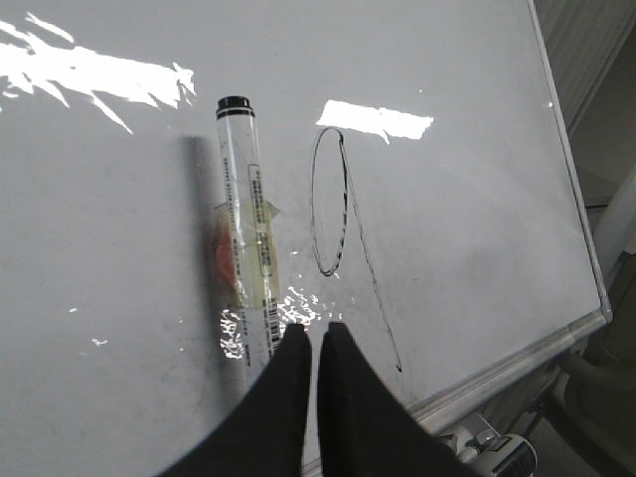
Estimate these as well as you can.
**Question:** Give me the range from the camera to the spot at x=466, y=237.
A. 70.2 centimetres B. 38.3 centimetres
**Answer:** B.

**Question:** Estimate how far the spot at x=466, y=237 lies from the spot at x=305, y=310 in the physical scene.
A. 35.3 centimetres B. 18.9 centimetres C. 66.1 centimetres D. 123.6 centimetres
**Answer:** B.

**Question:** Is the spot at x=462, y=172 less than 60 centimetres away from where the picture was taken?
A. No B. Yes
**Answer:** B.

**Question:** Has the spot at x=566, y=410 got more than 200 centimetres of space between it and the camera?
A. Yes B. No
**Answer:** B.

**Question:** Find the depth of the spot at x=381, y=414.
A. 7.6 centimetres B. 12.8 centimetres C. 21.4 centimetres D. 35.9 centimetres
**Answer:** A.

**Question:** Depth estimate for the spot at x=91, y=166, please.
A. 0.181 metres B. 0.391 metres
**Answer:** A.

